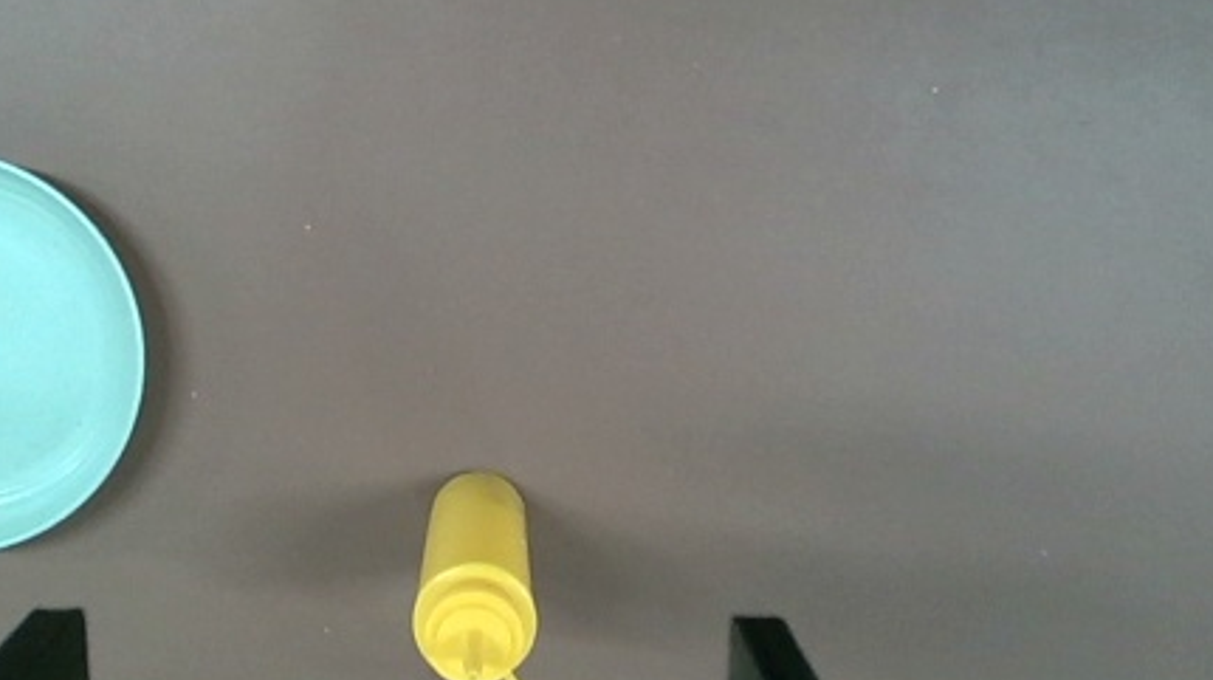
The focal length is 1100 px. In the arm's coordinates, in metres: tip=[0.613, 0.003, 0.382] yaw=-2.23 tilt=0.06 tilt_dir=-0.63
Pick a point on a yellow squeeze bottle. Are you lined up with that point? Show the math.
Yellow squeeze bottle: at (472, 610)
Going straight down, the gripper lands at: (462, 319)
Offset right in the picture ≈ 0.005 m
Offset up in the picture ≈ -0.093 m
Picture right, in the arm's axes = (cos(yaw), sin(yaw)) = (cos(-2.23), sin(-2.23)) = (-0.612, -0.790)
Picture up, in the arm's axes = (-sin(yaw), cos(yaw)) = (0.790, -0.612)
Move = offset right × picture right + offset up × picture up = 0.005 × (-0.612, -0.790) + (-0.093) × (0.790, -0.612) = (-0.077, 0.053) m
Target = tip + move = (0.613, 0.003) + (-0.077, 0.053) = (0.536, 0.056) m
Length of the move = √((-0.077)² + 0.053²) = 0.093 m
Lined up (within 0.02 m)? 0.093 ≥ 0.02, so no
